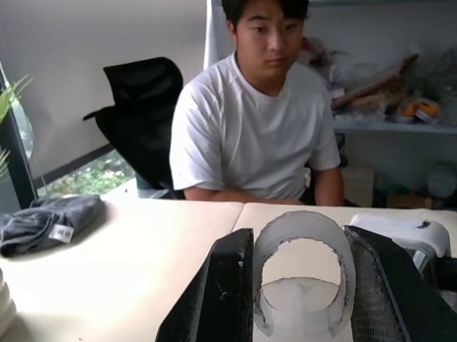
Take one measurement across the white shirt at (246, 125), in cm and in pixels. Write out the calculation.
Real size ≈ 41.2 cm
Endpoints: (174, 119), (333, 134)
Apparent size = √((333 − 174)² + (134 − 119)²) = 160 px
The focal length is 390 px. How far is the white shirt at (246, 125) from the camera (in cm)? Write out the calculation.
Distance = focal length × real size / apparent size = 390 × 41.2 / 160 = 100.4 cm
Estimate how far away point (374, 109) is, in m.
1.465
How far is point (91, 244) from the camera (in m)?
0.588
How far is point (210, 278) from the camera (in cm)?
7.3
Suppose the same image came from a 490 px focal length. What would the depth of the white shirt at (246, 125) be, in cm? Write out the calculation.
Distance = focal length × real size / apparent size = 490 × 41.2 / 160 = 126.2 cm
